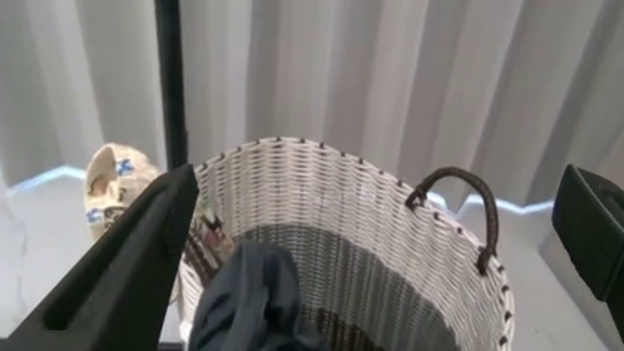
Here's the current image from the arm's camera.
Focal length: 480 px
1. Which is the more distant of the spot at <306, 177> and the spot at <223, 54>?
spot at <223, 54>
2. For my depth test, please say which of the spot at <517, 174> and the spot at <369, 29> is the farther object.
spot at <517, 174>
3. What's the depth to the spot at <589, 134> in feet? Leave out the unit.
4.3
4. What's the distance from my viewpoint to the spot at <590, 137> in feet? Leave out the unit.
4.3
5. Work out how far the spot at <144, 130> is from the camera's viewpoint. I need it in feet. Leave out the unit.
4.2
